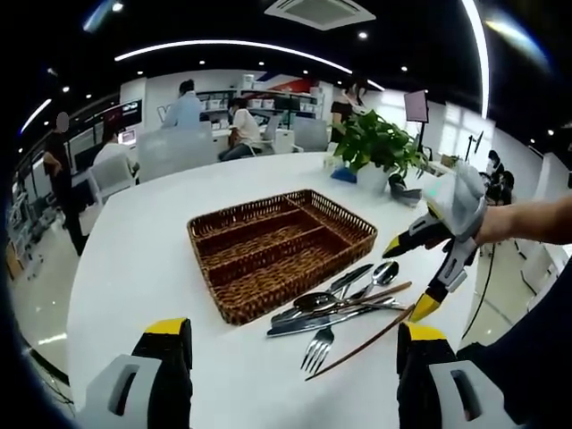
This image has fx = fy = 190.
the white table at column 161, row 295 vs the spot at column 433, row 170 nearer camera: the white table at column 161, row 295
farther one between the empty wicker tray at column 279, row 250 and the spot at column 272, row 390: the empty wicker tray at column 279, row 250
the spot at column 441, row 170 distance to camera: 2.222 m
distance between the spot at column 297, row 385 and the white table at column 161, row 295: 0.263 m
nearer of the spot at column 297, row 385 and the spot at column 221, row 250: the spot at column 297, row 385
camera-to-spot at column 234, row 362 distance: 0.193 m
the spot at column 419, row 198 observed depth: 0.610 m
